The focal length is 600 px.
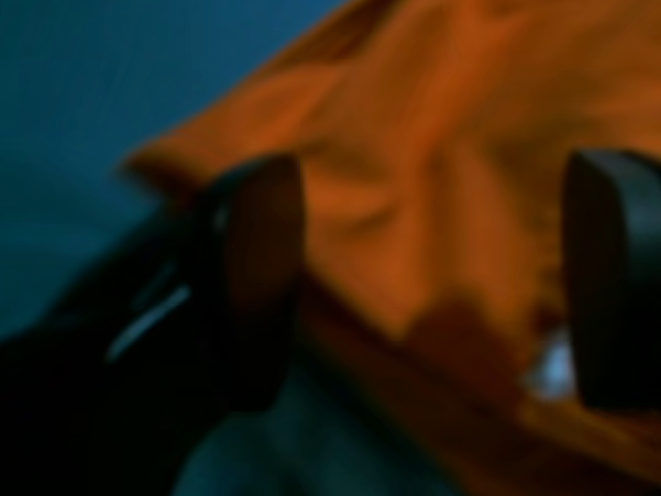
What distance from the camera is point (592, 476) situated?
16.0 cm

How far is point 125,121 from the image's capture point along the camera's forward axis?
0.577 feet

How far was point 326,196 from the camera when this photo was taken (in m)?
0.17

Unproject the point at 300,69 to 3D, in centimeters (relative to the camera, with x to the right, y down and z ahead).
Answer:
(-0.7, -4.9, 17.1)

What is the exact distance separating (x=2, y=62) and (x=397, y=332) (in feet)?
0.41

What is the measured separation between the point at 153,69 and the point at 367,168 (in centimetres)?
6.4

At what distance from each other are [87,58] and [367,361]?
0.365 feet

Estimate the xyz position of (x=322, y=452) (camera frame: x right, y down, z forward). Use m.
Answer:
(-0.001, 0.057, 0.170)

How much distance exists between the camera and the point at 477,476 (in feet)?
0.54

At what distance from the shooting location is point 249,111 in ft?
0.56

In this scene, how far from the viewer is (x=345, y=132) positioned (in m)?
0.17

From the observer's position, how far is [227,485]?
170mm

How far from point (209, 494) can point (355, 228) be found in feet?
0.27

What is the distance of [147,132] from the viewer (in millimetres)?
175

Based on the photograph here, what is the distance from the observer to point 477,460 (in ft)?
0.54

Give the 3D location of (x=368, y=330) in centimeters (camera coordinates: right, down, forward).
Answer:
(1.1, 2.2, 16.3)

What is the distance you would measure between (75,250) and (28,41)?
57 millimetres

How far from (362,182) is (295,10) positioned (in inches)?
2.09
